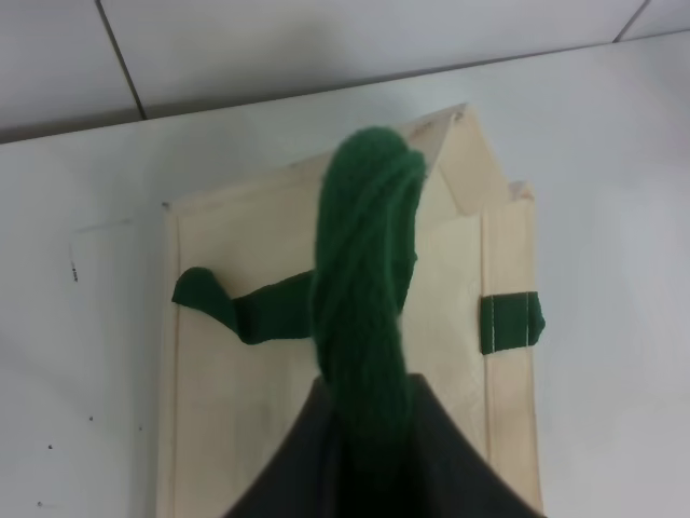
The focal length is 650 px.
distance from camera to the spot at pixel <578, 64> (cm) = 54.0
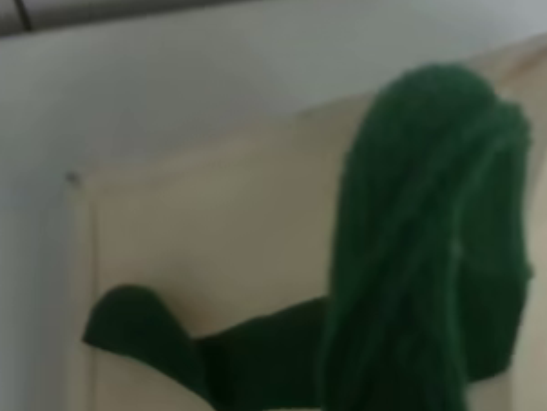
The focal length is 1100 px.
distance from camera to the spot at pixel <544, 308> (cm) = 42.9
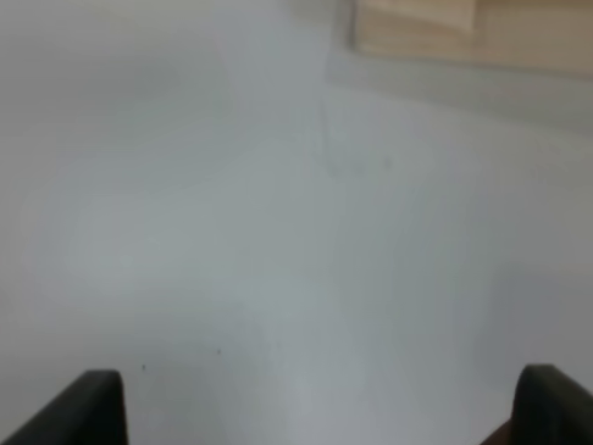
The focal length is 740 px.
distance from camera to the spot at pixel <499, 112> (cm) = 35.7
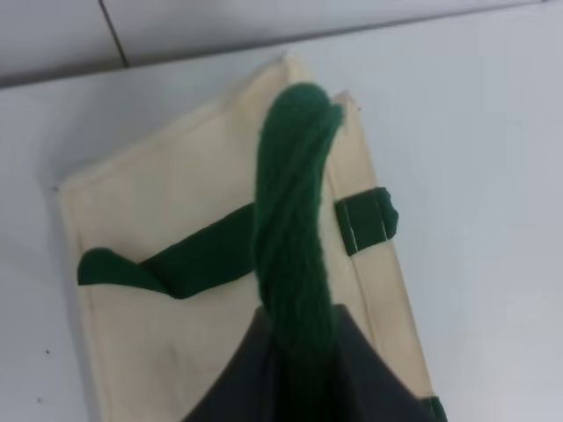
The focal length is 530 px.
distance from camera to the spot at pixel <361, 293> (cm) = 40.1
